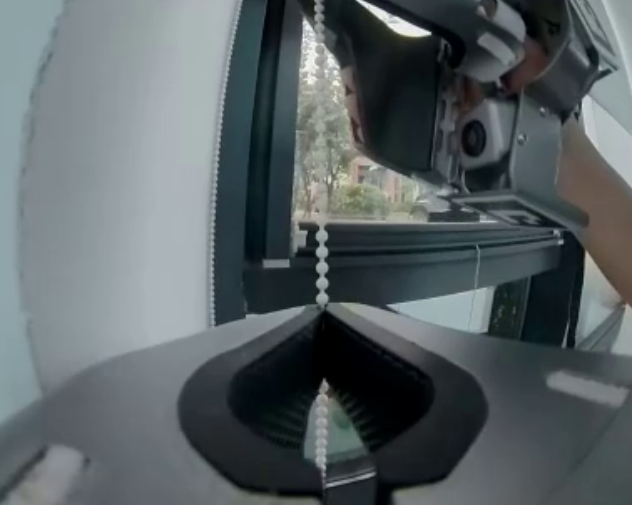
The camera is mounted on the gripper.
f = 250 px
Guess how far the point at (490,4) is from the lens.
6.3 centimeters
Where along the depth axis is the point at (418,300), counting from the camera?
39.3 centimeters
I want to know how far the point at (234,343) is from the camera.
8.0 centimeters
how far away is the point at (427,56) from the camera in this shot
10.2 centimeters
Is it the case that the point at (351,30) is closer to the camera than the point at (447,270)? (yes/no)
yes
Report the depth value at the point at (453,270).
39.7 centimeters
